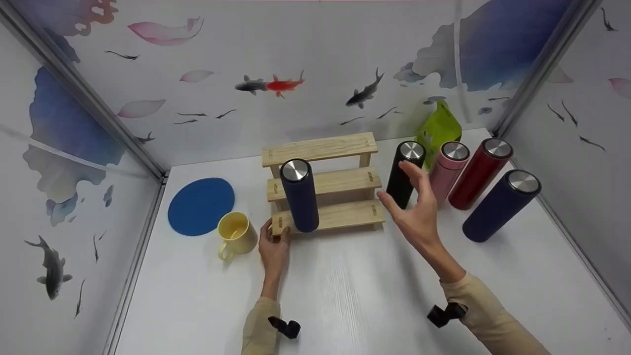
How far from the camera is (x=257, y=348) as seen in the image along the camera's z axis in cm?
50.2

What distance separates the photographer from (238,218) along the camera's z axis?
2.208 ft

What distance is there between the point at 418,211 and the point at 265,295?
1.190ft

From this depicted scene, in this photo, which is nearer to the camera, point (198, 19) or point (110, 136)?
point (198, 19)

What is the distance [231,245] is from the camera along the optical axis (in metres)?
0.691

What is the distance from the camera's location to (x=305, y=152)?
0.680 m

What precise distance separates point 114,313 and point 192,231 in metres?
0.278

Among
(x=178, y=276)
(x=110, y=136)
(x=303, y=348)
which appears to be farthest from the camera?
(x=110, y=136)

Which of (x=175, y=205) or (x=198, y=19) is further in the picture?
(x=175, y=205)

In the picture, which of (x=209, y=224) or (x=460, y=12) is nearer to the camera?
(x=460, y=12)

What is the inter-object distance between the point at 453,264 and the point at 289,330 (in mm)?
342

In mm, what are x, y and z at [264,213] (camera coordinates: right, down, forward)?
(-137, 110, 779)

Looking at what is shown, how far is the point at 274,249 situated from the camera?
61.8cm

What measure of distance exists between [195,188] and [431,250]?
717mm

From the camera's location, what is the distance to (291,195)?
1.825 ft

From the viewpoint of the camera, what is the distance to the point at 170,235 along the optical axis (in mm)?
763

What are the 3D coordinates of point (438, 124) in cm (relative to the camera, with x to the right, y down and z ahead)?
(37.8, -15.4, 77.3)

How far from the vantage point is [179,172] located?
90.5 cm

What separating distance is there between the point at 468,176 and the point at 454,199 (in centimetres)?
11.0

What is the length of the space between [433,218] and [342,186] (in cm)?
27.6

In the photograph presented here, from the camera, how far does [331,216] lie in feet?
2.291

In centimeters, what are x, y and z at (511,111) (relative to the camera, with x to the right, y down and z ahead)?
(63.8, -20.7, 83.3)

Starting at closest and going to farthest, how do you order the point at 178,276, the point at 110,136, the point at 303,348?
the point at 303,348 < the point at 178,276 < the point at 110,136
